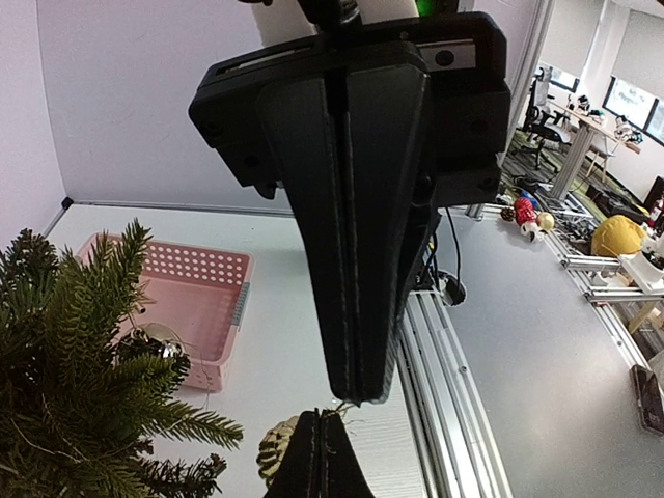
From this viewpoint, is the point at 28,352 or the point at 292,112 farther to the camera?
the point at 28,352

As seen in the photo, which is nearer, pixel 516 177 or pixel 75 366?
pixel 75 366

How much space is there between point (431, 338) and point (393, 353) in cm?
51.6

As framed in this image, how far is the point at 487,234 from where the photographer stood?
82.7 centimetres

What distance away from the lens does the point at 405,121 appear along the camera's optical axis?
0.077 metres

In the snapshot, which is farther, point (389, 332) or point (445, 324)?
point (445, 324)

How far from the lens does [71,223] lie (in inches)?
25.70

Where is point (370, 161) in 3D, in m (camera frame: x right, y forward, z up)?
(0.011, 0.077, 0.018)

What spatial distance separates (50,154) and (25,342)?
0.726m

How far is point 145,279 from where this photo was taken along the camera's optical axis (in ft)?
1.860

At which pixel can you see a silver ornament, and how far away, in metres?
[157,343], 0.230 metres

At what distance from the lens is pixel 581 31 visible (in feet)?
11.264

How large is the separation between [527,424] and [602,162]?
506.1cm

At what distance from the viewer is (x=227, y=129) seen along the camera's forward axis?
0.347 feet

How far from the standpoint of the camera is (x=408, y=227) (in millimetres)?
109

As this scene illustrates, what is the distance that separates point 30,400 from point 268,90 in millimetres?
178

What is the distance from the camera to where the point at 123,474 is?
0.118m

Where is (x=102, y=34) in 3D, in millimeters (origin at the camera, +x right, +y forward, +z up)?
(-430, 516, 408)
